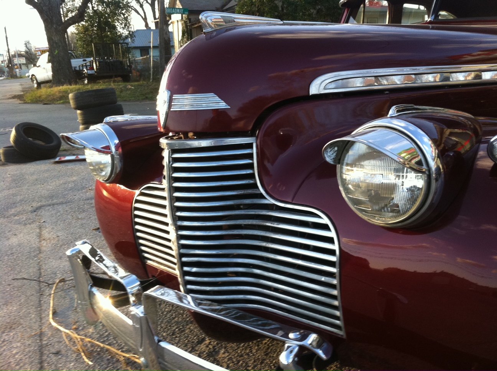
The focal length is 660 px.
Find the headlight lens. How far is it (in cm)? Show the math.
Position in the image: (380, 184)
Edges: (340, 161), (419, 208)
Span in pixels = √((419 − 340)² + (208 − 161)²) = 92 px
True span ≈ 17.3 cm
Depth = focal length × true span ÷ span in pixels = 660 × 17.3 ÷ 92 = 124.1 cm
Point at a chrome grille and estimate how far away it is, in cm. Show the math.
Position in the image: (242, 235)
Edges: (161, 144), (342, 325)
Span in pixels = √((342 − 161)² + (325 − 144)²) = 256 px
True span ≈ 50.0 cm
Depth = focal length × true span ÷ span in pixels = 660 × 50.0 ÷ 256 = 128.9 cm
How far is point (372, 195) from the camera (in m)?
1.255
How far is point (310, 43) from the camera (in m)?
1.307
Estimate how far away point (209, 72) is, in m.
1.298
